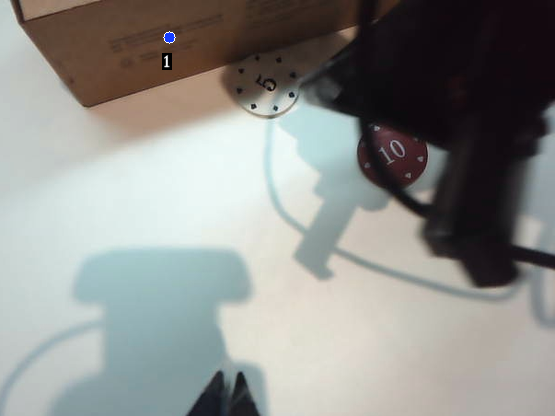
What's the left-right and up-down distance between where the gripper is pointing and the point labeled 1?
Left: 4.2 cm; up: 5.8 cm
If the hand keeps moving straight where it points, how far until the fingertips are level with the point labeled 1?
16.2 cm
